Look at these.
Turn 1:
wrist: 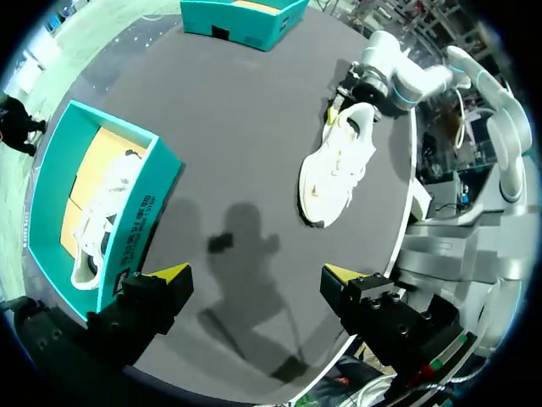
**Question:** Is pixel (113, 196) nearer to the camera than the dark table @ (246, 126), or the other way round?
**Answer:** pixel (113, 196)

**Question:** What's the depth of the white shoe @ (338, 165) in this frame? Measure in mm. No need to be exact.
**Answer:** 308 mm

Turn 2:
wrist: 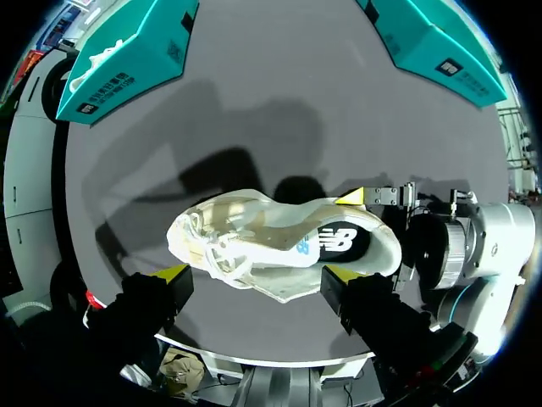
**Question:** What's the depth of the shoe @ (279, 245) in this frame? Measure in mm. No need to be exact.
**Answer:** 145 mm

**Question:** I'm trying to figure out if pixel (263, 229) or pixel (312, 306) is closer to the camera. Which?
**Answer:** pixel (263, 229)

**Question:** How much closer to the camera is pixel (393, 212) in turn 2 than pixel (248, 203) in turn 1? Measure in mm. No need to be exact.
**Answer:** 132 mm

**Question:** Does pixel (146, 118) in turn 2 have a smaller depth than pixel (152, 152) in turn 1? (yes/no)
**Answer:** no

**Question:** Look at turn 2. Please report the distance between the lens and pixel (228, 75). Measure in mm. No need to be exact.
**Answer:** 236 mm

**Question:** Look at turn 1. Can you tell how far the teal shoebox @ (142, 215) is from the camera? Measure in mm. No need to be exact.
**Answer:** 248 mm

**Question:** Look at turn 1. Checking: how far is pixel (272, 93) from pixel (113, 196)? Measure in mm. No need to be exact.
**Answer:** 408 mm

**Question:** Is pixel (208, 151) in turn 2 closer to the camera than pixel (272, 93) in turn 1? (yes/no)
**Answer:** yes

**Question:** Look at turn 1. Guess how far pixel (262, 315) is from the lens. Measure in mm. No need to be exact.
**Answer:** 349 mm

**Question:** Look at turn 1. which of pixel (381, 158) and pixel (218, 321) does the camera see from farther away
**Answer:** pixel (381, 158)

